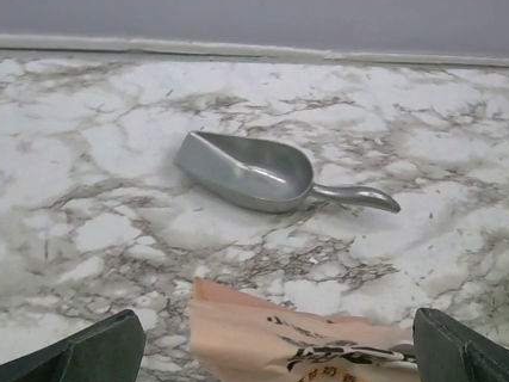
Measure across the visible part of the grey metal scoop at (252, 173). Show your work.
Physical size ≈ 21.9 cm
Endpoints: (176, 161), (391, 197)
Size in the image = √((391 − 176)² + (197 − 161)²) = 218 px
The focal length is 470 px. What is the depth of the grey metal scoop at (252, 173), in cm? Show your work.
Depth = focal length × physical size / size in the image = 470 × 21.9 / 218 = 47.2 cm
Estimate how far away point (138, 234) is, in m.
0.445
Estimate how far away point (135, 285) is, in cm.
41.8
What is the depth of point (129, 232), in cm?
44.5
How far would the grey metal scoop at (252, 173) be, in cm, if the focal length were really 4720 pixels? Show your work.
Depth = focal length × physical size / size in the image = 4720 × 21.9 / 218 = 474.2 cm
